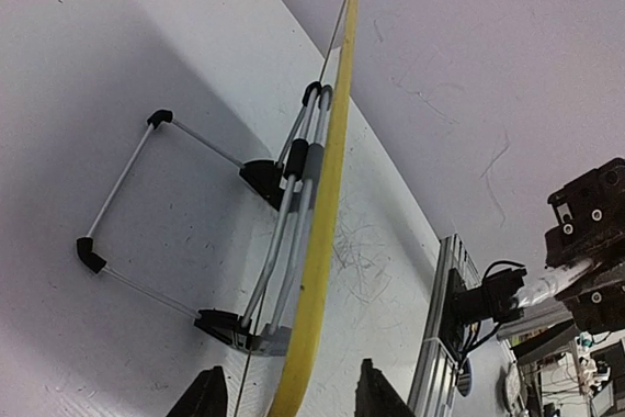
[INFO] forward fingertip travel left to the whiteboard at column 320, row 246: 11 mm
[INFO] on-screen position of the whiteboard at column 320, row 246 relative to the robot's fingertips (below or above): above
